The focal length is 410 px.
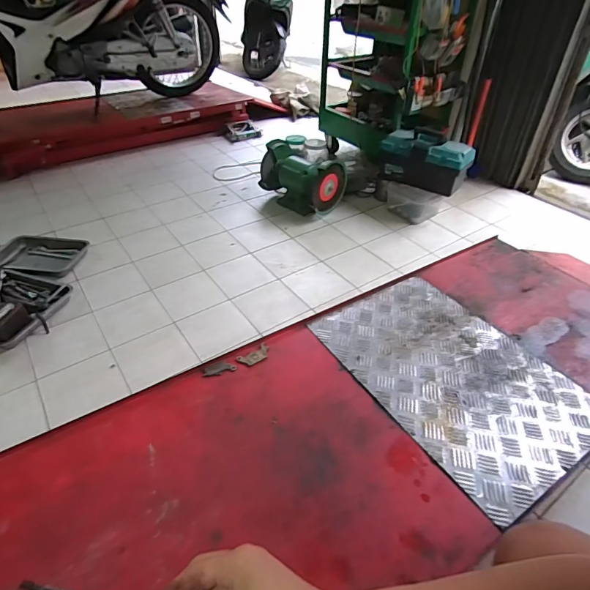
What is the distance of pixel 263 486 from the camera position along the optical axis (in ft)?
2.42

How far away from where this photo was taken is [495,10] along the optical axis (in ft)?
5.52

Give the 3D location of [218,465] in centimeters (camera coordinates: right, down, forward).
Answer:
(-14.2, 31.8, 75.9)

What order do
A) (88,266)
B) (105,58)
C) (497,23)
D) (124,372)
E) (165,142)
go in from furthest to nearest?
(165,142) > (105,58) > (497,23) > (88,266) > (124,372)

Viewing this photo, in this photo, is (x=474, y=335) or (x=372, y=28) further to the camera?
(x=372, y=28)

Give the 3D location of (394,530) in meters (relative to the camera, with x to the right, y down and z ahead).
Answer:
(0.163, 0.387, 0.671)

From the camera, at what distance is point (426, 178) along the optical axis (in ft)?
5.42

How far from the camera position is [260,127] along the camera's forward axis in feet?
8.38

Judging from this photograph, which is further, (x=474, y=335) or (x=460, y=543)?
(x=474, y=335)

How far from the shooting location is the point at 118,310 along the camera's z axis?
1.35 meters

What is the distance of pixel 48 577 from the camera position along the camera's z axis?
619mm

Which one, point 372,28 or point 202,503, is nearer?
point 202,503

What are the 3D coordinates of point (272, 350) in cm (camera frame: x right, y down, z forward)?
(-5.3, 13.0, 96.4)

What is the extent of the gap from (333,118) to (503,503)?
6.257 feet

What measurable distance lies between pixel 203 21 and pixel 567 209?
2.20 meters

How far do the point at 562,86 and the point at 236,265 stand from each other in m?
1.50

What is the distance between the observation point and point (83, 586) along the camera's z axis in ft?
2.02

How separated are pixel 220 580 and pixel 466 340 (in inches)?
33.35

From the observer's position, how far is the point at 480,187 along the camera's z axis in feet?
6.47

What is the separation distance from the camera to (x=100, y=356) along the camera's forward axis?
3.878 ft

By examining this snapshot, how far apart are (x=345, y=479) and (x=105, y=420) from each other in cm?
48.7

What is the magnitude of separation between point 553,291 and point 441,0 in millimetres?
1171

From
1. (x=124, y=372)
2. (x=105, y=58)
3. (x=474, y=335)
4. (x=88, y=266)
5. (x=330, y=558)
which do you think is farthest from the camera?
(x=105, y=58)
